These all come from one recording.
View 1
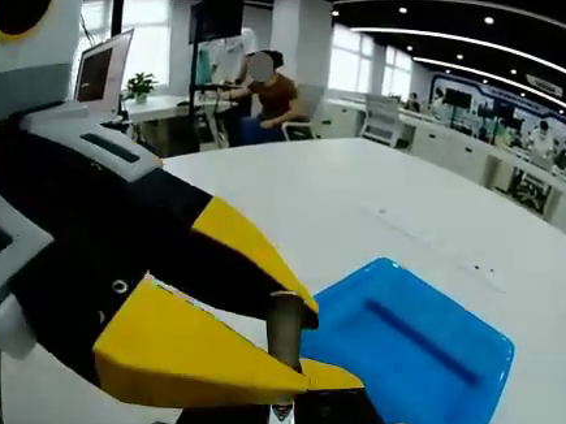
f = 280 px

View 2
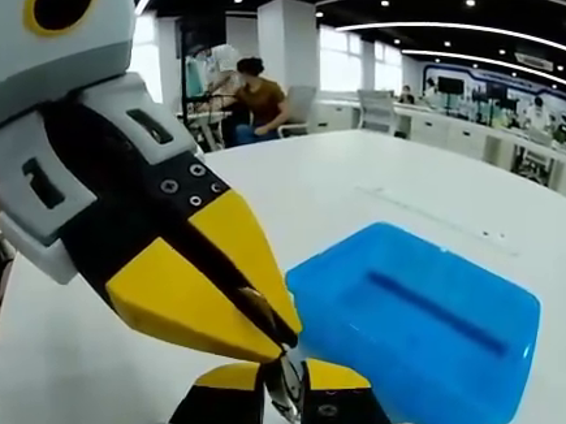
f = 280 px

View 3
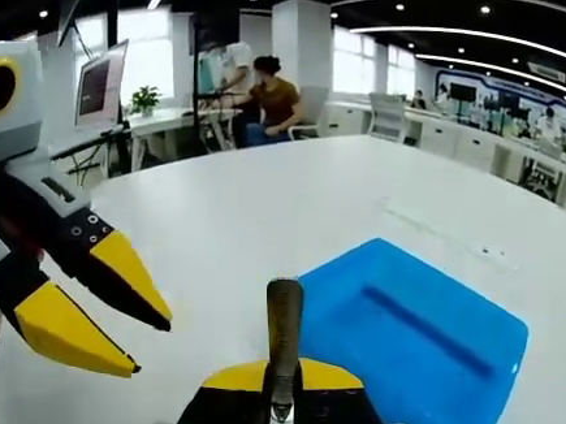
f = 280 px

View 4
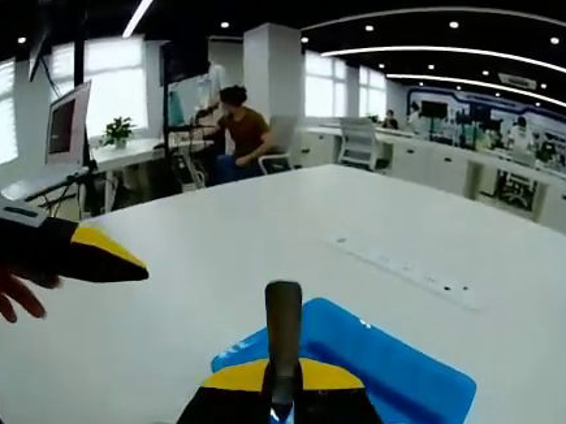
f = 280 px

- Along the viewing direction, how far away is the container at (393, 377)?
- Maybe 0.19 meters.
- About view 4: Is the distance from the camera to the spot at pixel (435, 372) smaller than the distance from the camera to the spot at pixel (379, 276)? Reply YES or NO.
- YES.
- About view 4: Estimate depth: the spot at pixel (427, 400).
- Close to 0.17 meters.
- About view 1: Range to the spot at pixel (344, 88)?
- Around 5.12 meters.
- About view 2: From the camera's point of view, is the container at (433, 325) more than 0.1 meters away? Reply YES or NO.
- YES.
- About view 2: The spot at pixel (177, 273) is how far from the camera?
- 0.06 meters, roughly.
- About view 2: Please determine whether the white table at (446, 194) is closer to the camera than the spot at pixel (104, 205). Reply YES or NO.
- NO.
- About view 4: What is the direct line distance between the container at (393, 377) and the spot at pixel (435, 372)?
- Roughly 0.04 meters in a straight line.
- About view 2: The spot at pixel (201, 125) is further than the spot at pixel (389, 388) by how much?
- 2.02 meters, approximately.
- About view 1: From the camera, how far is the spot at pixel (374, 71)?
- Looks like 5.19 meters.
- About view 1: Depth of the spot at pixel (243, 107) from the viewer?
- It's 2.30 meters away.
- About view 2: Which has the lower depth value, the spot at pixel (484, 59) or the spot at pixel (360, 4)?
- The spot at pixel (360, 4), it seems.
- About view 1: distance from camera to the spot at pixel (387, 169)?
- Approximately 0.73 meters.
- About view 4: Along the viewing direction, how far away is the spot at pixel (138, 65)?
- The spot at pixel (138, 65) sits about 3.60 meters away.
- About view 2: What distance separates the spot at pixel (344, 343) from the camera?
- I'd estimate 0.15 meters.
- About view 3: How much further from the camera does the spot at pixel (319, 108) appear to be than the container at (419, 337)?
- 1.98 meters farther.
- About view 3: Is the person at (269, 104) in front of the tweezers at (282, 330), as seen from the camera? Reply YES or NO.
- NO.
